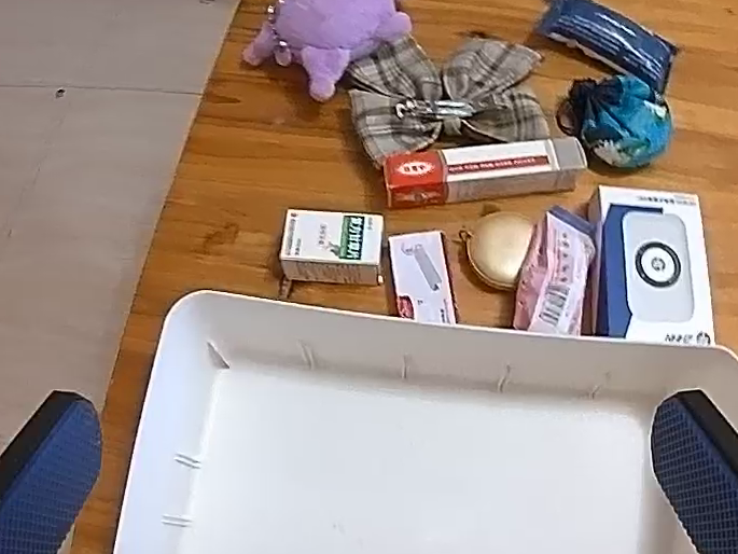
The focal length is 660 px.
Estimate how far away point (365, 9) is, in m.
0.49
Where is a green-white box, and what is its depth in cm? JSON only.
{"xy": [331, 244], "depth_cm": 40.6}
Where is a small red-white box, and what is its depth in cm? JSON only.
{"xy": [422, 276], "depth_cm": 41.1}
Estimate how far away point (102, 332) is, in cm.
102.7
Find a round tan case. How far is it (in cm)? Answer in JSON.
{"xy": [500, 249], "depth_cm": 41.6}
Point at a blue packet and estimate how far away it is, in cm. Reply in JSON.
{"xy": [606, 33], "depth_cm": 49.7}
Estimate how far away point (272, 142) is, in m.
0.47
